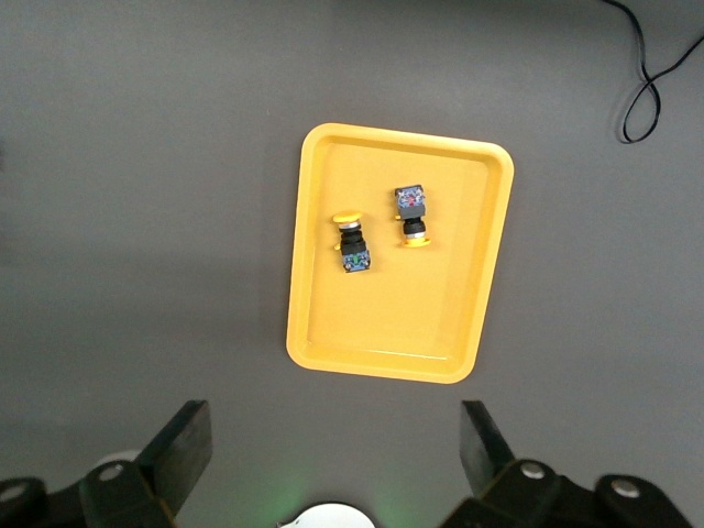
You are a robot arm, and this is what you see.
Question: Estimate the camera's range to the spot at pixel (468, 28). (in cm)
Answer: 51.3 cm.

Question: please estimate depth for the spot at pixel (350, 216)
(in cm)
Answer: 53.8 cm.

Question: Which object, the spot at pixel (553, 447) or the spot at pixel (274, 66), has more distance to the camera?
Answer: The spot at pixel (553, 447).

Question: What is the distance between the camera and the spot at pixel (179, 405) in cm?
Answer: 65.2 cm.

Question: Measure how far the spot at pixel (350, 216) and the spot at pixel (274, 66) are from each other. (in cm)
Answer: 20.9 cm.

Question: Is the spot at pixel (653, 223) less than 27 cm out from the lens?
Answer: Nope.

